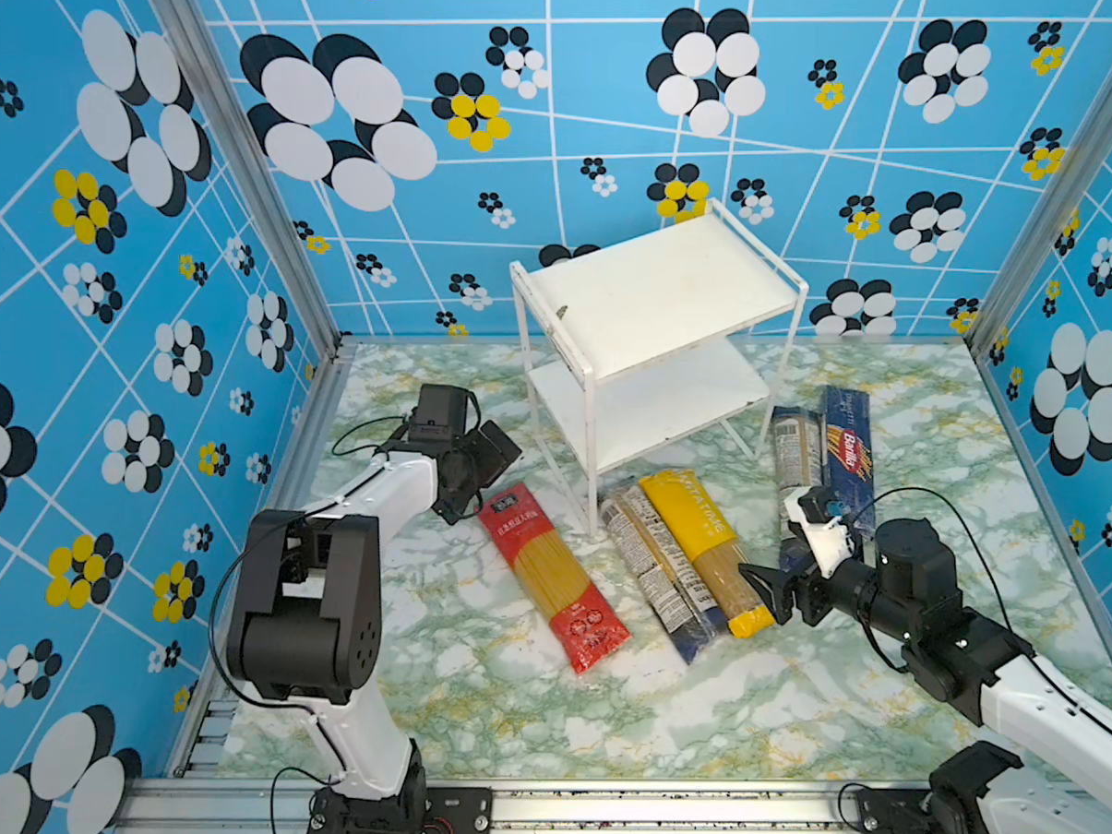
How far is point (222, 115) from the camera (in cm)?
91.2
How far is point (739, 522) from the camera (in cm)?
99.7
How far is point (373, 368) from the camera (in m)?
1.189
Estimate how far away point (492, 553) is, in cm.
96.3
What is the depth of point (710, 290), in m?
0.819
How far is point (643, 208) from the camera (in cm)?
106.0
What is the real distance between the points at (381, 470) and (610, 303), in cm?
32.8
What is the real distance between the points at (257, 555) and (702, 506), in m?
0.622
